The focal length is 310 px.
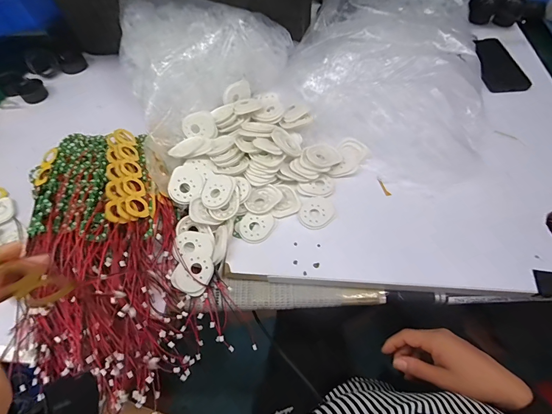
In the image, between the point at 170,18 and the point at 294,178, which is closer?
the point at 294,178

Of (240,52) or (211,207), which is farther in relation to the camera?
(240,52)

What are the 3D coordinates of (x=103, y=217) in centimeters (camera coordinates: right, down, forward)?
(-23.6, 1.4, 42.9)

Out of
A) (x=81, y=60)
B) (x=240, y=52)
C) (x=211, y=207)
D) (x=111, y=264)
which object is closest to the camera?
(x=111, y=264)

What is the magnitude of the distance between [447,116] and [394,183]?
0.441 feet

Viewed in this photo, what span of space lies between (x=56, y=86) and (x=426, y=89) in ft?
2.43

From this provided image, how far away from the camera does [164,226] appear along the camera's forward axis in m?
0.46

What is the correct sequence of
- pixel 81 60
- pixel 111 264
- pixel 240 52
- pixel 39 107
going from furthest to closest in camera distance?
pixel 81 60 → pixel 39 107 → pixel 240 52 → pixel 111 264

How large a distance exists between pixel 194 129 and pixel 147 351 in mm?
342

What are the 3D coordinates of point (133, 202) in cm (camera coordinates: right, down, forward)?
(-20.5, -0.6, 44.8)

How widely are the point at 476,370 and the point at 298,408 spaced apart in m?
0.27

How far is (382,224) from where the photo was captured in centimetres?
52.0

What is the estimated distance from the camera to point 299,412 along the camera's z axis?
491mm

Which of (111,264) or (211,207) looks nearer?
(111,264)

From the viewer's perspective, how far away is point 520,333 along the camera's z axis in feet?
2.83

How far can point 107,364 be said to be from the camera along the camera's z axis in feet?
1.20

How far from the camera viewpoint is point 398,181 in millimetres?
504

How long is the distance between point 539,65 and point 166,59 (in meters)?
0.74

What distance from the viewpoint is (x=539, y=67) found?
0.64 m

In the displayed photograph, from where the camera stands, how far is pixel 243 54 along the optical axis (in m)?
0.56

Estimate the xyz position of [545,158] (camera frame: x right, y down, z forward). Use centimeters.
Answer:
(44.4, -8.1, 51.5)

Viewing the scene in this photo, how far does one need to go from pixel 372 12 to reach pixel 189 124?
392 mm

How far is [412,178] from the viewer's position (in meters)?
0.50
